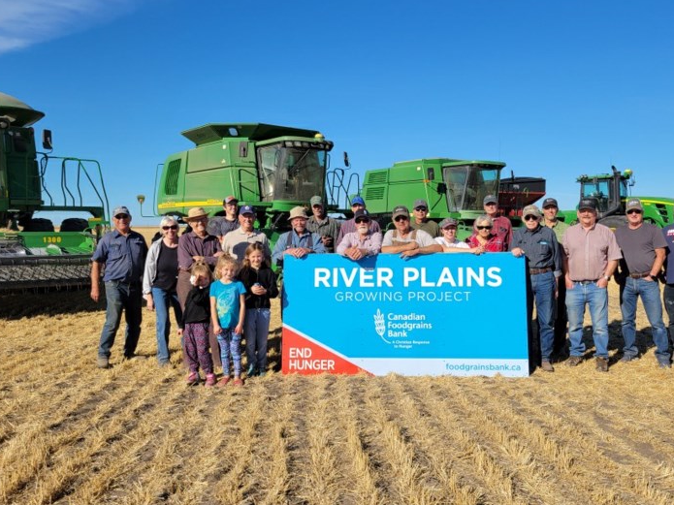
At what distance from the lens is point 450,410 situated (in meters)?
4.74

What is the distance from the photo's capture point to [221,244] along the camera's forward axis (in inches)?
262

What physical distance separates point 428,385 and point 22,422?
3.62m

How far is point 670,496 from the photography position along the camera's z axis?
3045mm

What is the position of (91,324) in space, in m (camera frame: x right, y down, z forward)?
(-4.07, 1.19, 9.48)

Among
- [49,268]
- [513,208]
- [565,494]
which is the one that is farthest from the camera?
[513,208]

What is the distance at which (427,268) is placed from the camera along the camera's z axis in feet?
20.1

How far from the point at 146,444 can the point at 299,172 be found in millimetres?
9500

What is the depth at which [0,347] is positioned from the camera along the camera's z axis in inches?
304

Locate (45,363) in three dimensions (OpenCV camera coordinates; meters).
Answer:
(-3.44, 1.31, 6.78)

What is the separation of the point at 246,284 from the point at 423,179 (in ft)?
39.1

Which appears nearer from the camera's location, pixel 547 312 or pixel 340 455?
pixel 340 455

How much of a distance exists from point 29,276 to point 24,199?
6.58ft

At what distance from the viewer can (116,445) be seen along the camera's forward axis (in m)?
4.10

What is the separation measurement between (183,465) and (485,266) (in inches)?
149

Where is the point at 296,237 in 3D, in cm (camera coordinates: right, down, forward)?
(-48, -18, 665)

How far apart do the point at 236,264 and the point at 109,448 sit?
87.1 inches

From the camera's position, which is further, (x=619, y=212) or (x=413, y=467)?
(x=619, y=212)

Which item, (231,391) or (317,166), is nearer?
(231,391)

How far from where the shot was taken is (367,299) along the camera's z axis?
20.3ft

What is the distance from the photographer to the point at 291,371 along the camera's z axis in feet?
20.2

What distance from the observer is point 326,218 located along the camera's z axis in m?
7.86

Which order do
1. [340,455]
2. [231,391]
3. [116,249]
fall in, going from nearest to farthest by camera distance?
[340,455], [231,391], [116,249]
